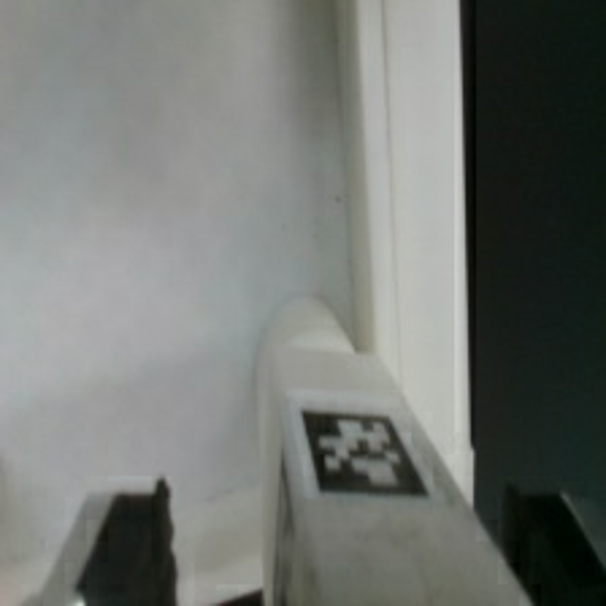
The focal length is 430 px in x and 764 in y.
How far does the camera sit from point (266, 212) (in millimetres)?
138

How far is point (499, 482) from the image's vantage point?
166mm

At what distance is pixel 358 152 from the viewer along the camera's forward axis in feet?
0.401

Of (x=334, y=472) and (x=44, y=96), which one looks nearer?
(x=334, y=472)

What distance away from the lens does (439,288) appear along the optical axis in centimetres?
12.1

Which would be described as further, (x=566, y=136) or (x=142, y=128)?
(x=566, y=136)

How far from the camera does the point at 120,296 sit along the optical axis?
0.442ft

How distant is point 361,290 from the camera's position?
13.3cm

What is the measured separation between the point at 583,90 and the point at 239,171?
120 mm

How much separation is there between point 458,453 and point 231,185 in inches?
3.31

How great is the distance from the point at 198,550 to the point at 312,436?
0.064m

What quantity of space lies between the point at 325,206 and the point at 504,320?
0.071 metres

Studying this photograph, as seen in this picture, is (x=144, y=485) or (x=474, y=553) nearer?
(x=474, y=553)

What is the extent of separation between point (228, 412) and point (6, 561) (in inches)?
3.05

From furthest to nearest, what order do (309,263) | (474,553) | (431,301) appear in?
(309,263)
(431,301)
(474,553)

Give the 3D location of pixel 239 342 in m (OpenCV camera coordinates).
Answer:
(-0.023, 0.008, 0.143)

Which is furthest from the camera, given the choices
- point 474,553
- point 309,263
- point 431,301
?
point 309,263

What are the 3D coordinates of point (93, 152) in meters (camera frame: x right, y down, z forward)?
(-0.064, -0.024, 0.128)

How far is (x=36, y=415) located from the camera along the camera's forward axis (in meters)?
0.136

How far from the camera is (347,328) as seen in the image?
147 mm

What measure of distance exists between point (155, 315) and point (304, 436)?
2.87 inches

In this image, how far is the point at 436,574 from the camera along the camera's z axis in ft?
0.210

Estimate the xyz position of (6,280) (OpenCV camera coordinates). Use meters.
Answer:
(-0.091, -0.003, 0.129)
